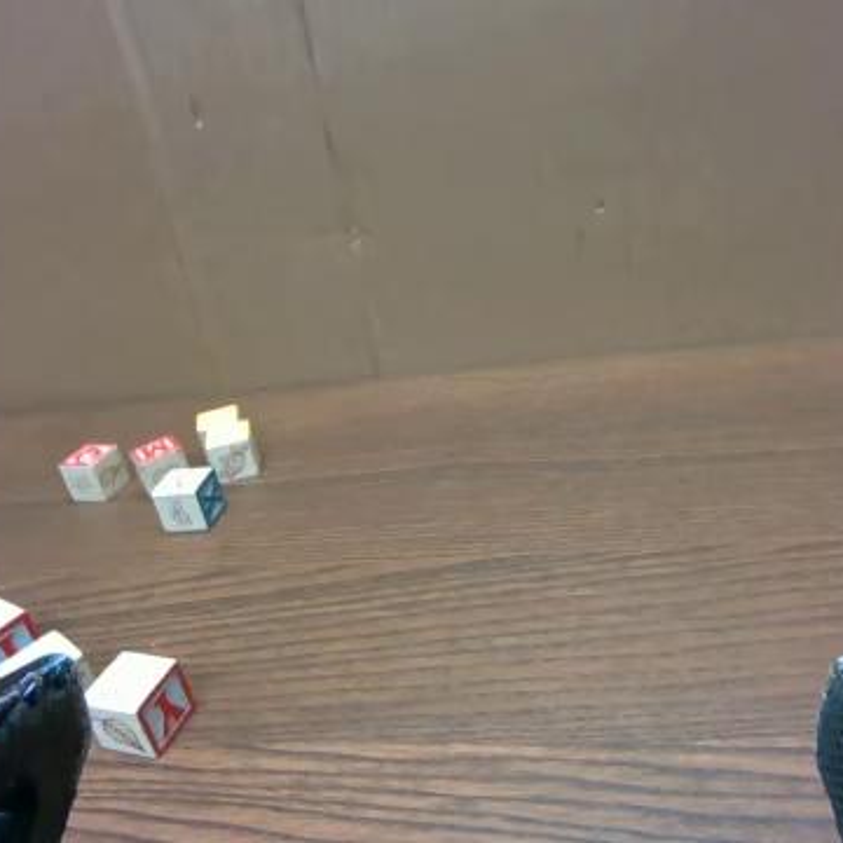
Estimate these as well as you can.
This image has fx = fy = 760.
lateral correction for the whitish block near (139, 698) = 5.1 in left
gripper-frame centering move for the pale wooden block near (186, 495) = 6.4 in left, 6.5 in down
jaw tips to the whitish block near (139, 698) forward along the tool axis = 6.5 in
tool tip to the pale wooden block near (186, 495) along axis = 13.1 in
